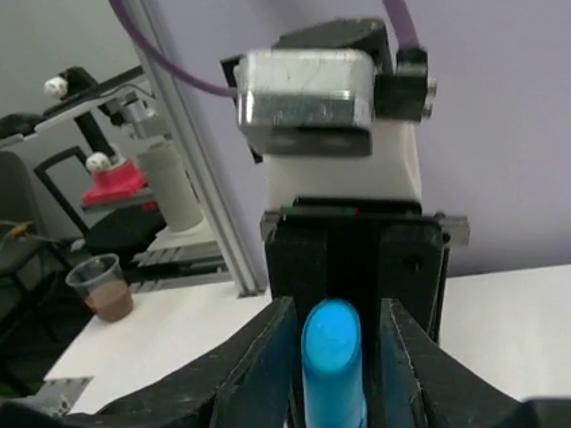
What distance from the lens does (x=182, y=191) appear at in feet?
3.951

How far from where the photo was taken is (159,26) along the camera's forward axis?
749mm

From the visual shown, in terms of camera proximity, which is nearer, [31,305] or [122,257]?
[122,257]

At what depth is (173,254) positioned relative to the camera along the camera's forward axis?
3.748ft

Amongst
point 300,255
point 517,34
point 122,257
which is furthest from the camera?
point 122,257

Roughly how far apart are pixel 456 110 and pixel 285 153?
0.569m

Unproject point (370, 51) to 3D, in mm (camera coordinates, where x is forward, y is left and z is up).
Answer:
(170, -27, 52)

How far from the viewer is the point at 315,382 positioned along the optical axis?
13.0 centimetres

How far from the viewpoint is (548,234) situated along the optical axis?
74.9 cm

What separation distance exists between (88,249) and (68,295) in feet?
3.739

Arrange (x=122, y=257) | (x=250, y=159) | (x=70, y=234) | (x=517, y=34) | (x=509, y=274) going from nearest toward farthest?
1. (x=517, y=34)
2. (x=509, y=274)
3. (x=250, y=159)
4. (x=122, y=257)
5. (x=70, y=234)

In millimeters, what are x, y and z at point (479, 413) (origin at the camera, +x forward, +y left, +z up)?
(68, -26, -27)

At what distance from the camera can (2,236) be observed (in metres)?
2.696

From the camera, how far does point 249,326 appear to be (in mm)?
117

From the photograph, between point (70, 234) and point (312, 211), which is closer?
point (312, 211)

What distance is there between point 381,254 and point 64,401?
753mm

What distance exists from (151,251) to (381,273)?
1046 millimetres

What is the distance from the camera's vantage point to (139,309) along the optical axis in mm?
972

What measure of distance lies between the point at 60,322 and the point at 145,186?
4.904ft

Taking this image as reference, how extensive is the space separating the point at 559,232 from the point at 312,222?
67.8cm

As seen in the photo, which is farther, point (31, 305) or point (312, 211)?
point (31, 305)

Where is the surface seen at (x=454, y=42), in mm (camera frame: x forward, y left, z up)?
(659, -213, 217)

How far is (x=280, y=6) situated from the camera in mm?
699
